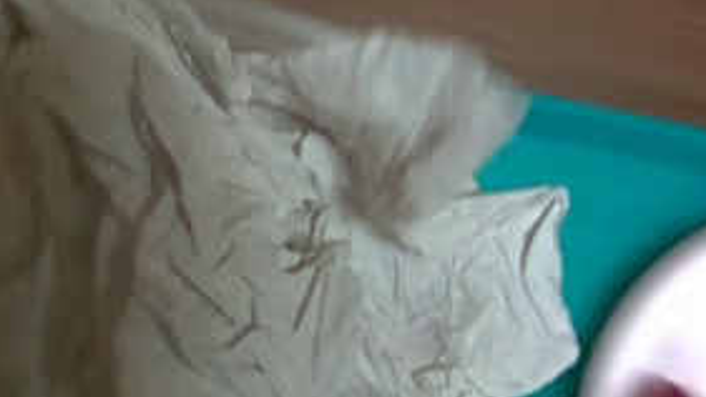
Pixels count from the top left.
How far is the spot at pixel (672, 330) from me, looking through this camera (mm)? Somewhere near 352 millimeters.
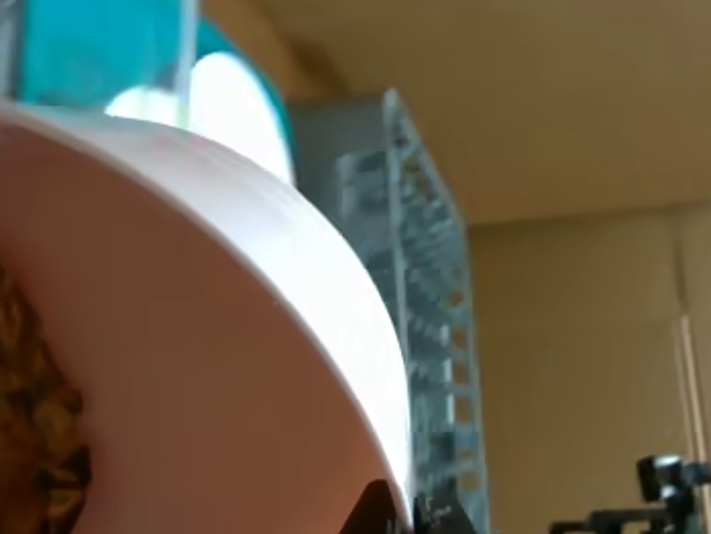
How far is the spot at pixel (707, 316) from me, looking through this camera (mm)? Somewhere near 1124 millimeters.
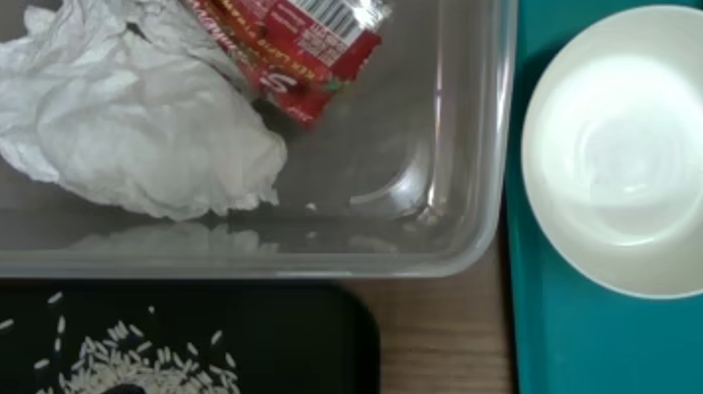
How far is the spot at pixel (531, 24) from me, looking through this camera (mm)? Somewhere near 292 millimeters.
